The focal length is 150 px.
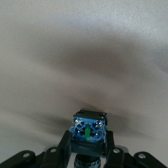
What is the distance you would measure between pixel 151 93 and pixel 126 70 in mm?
38

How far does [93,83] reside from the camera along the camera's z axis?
0.161 meters

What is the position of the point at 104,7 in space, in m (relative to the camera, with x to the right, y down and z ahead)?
(0.019, -0.072, 0.136)

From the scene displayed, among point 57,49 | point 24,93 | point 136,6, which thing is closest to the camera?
point 136,6

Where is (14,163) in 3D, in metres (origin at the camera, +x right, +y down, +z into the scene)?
(-0.048, 0.055, 0.105)

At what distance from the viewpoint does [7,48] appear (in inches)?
6.58

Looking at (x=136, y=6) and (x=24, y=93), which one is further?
(x=24, y=93)

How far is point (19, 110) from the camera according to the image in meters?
0.190

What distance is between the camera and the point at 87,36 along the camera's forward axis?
0.147 m

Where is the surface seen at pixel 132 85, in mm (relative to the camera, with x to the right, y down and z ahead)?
(52, 1, 153)

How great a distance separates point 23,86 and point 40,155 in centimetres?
8.7

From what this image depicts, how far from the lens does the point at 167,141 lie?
6.54 inches

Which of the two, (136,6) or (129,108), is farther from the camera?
(129,108)

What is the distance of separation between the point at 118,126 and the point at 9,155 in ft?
0.538

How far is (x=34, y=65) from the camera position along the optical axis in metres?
0.167

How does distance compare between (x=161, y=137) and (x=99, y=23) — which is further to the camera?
(x=161, y=137)

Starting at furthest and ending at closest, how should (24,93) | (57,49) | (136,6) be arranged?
1. (24,93)
2. (57,49)
3. (136,6)

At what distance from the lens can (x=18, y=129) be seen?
20.0 centimetres

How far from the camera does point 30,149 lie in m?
0.207

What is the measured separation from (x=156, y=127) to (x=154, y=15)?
122 millimetres

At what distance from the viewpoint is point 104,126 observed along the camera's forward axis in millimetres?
148

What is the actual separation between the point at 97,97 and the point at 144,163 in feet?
0.278

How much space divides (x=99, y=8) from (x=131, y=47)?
0.156ft
